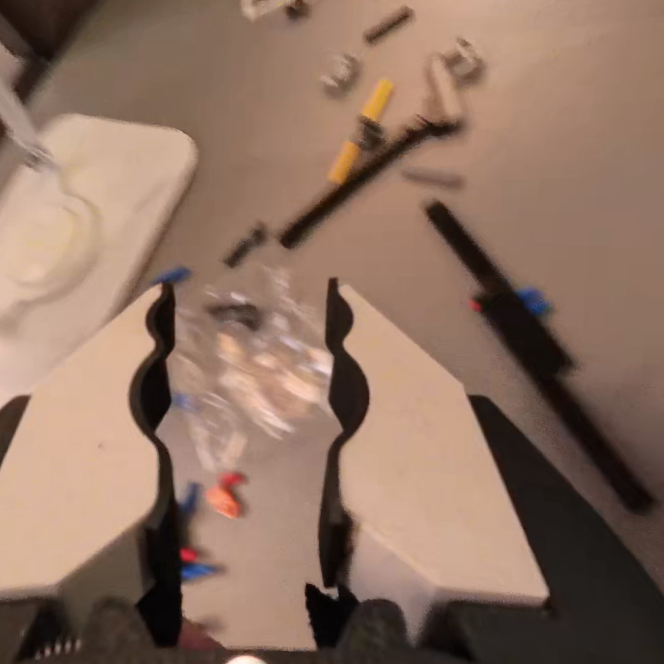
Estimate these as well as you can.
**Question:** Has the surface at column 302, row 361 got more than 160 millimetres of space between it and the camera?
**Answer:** Yes

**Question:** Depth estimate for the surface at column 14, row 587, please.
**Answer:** Approx. 56 millimetres

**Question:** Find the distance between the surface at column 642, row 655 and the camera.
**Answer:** Approx. 61 millimetres

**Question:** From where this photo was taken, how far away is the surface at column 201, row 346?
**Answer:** Approx. 283 millimetres

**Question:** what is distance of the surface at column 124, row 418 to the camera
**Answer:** Approx. 82 millimetres

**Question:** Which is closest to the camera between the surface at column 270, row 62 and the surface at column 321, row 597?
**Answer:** The surface at column 321, row 597

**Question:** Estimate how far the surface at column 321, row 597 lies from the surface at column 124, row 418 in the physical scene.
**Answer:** Approx. 175 millimetres

